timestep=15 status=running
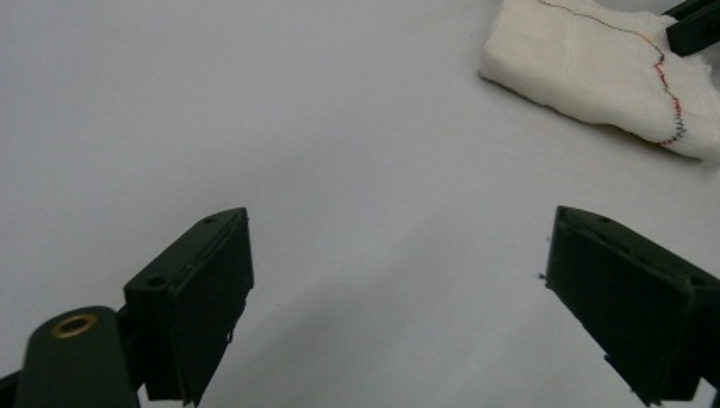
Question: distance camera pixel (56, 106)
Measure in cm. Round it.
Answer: About 18 centimetres

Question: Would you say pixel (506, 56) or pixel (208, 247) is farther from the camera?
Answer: Pixel (506, 56)

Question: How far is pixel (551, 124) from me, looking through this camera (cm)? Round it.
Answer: About 21 centimetres

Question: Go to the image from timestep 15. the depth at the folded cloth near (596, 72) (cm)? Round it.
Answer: About 21 centimetres

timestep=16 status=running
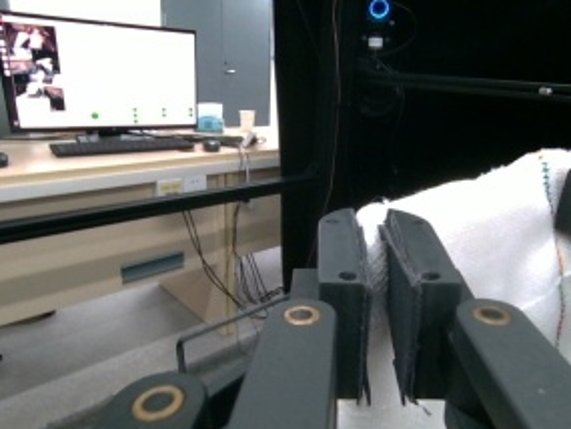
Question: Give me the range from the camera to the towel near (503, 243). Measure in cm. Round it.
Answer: About 14 centimetres

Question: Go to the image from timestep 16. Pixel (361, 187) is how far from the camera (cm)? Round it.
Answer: About 144 centimetres

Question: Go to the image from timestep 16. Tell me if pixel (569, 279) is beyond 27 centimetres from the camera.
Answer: No

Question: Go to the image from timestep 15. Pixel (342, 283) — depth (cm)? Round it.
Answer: About 14 centimetres

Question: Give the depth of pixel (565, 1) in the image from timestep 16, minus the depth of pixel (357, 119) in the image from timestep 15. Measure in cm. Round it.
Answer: 70 centimetres

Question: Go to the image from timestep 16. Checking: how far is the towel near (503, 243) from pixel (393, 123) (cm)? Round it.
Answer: About 125 centimetres

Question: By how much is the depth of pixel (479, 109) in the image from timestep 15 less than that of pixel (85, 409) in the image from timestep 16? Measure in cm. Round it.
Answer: 118 centimetres

